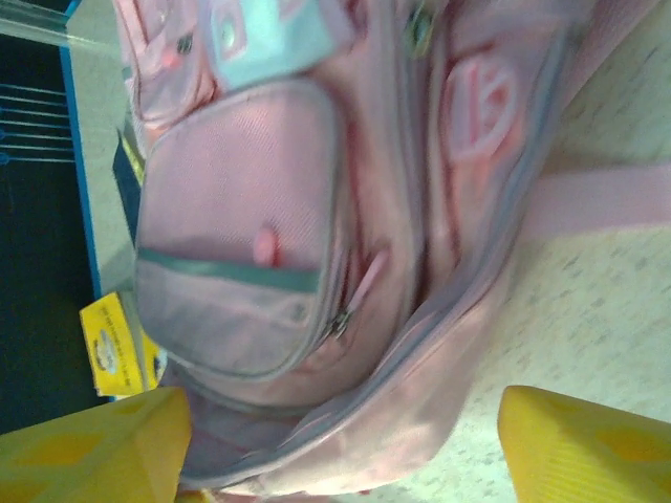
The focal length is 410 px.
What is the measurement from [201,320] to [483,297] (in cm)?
16.0

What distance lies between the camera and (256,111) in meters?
0.213

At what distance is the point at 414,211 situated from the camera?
0.162m

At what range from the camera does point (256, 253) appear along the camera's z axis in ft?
0.695

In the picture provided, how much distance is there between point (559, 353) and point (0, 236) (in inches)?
29.52

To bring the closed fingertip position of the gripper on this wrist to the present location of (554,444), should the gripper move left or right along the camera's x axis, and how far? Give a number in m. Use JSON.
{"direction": "right", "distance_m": 0.036}

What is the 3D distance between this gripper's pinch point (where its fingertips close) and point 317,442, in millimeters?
85

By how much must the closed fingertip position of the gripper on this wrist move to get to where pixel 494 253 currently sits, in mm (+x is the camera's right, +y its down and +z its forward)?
(51, -35, 43)

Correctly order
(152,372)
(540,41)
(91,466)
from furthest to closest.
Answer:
(152,372)
(540,41)
(91,466)

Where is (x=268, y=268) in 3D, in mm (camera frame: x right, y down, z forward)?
(-33, 6, 202)

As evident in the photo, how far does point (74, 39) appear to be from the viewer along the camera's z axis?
597mm

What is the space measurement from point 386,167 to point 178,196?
0.160 m

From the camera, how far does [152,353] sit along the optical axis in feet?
1.643

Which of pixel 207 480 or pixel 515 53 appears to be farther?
pixel 207 480

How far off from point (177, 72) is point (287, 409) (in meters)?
0.229

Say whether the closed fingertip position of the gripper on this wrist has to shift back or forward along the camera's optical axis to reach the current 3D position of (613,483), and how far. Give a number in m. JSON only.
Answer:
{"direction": "back", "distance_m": 0.037}

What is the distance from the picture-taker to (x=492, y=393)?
0.707 feet

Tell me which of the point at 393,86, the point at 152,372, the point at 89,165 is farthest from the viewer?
the point at 89,165

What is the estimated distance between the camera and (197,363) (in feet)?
0.785

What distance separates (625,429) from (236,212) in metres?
0.195

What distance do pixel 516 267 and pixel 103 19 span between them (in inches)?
22.89

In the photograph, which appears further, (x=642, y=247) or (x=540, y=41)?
(x=642, y=247)

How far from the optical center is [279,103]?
199mm

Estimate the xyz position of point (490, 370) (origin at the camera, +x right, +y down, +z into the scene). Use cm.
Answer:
(8.0, 6.0, 21.5)

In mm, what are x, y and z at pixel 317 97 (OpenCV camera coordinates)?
(-9, -70, 181)

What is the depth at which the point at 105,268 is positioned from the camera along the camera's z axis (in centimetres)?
61.6

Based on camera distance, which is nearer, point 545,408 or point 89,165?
point 545,408
